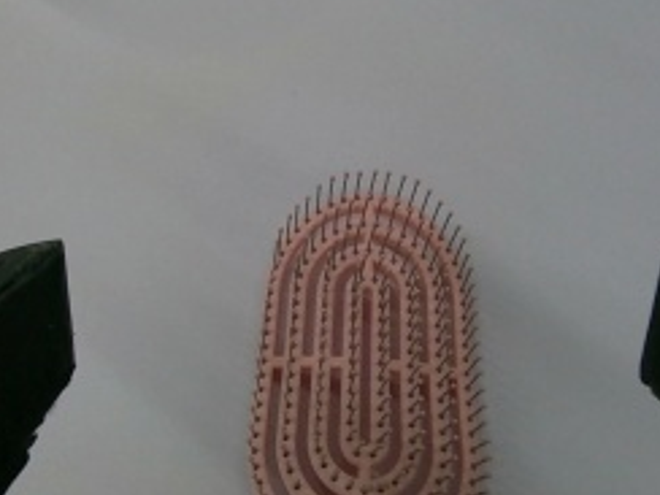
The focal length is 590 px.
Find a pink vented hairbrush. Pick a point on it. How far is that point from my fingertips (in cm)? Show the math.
Where the fingertips would meet: at (343, 250), depth: about 11.2 cm
Pink vented hairbrush: at (366, 426), depth: about 18.2 cm
Ahead = object depth - fingertip depth = 18.2 - 11.2 = 7.0 cm
Right of the fingertips: about 1.3 cm
Down from the fingertips: about 5.9 cm
Straight-line distance = sqrt(ahead^2 + right^2 + down^2) = sqrt(7.0^2 + 1.3^2 + 5.9^2) = 9.2 cm
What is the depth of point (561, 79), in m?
0.26
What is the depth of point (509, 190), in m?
0.23
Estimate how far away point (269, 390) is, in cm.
18.9
